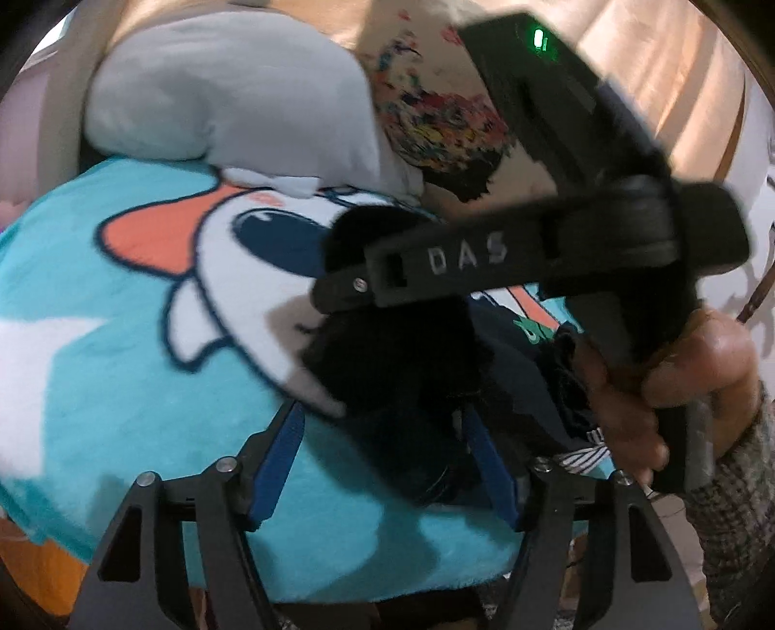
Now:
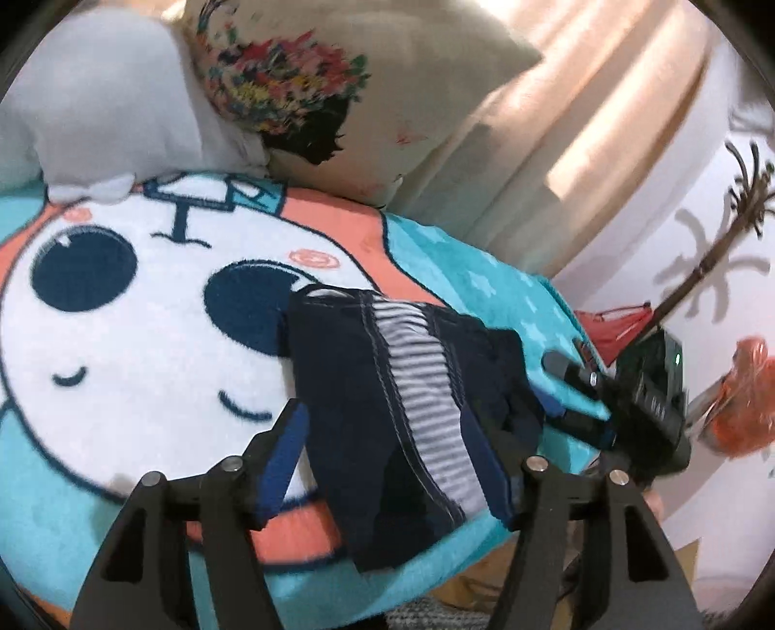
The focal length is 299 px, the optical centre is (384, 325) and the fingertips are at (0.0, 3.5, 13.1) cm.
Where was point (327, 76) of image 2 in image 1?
[489, 133]
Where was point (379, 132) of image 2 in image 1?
[518, 183]
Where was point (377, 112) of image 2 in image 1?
[520, 168]
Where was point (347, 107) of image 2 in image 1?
[500, 160]
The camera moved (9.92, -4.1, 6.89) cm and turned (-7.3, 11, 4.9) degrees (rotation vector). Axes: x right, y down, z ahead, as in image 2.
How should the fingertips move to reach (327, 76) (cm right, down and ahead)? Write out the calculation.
Same point in image 1: (489, 133)
Lens distortion: too large to triangulate
Depth ~ 19.1 cm
Right of the camera ~ -5.1 cm
Down from the camera ~ -21.9 cm
From the fingertips = (right, down, depth) - fingertips = (-5.1, -21.9, 19.1) - (0.0, 3.5, 13.1) = (-5.1, -25.4, 6.0) cm
Would the fingertips close on that exact spot? no
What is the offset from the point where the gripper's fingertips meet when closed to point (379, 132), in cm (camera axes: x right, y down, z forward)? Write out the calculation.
Same point in image 1: (518, 183)
Lens distortion: too large to triangulate
Depth ~ 26.1 cm
Right of the camera ~ -0.6 cm
Down from the camera ~ -19.9 cm
From the fingertips = (right, down, depth) - fingertips = (-0.6, -19.9, 26.1) - (0.0, 3.5, 13.1) = (-0.6, -23.4, 13.0) cm
Would the fingertips close on that exact spot? no
